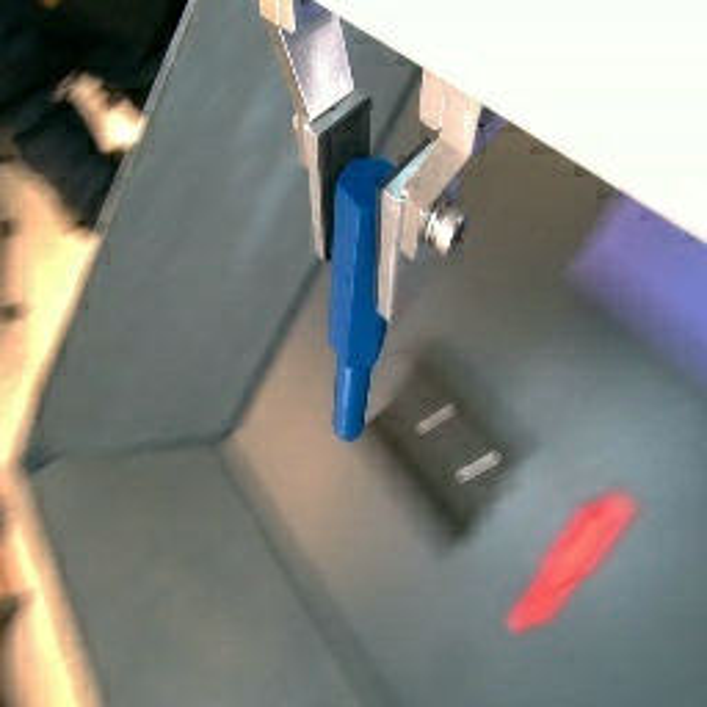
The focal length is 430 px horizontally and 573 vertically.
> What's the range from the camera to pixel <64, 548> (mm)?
about 459 millimeters
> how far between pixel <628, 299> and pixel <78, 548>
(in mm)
about 563 millimeters
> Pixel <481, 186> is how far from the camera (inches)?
about 16.3 inches
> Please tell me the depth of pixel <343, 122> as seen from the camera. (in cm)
about 13.0 centimeters
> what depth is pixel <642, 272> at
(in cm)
about 30.0 centimeters
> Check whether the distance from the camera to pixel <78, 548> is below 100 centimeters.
yes
